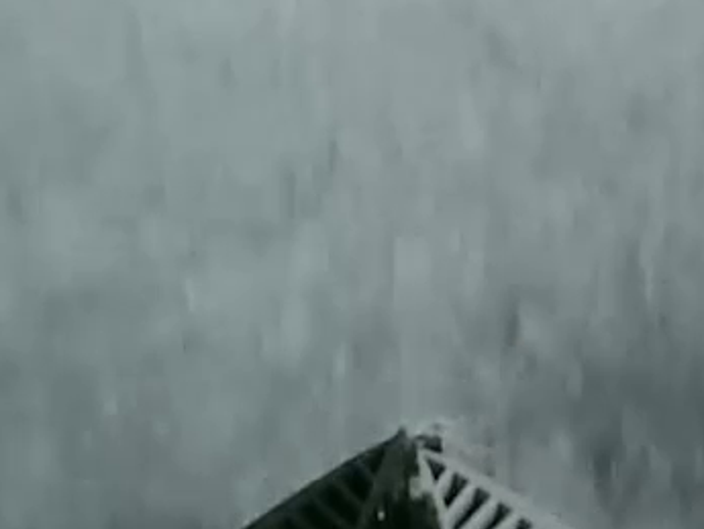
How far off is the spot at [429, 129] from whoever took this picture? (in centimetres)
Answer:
29.6 centimetres
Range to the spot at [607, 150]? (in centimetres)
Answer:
28.1 centimetres
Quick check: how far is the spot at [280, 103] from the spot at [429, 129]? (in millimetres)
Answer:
52 millimetres
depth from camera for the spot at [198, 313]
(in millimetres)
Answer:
250 millimetres
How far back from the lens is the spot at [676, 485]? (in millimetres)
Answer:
198 millimetres
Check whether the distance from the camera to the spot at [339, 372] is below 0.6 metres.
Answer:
yes
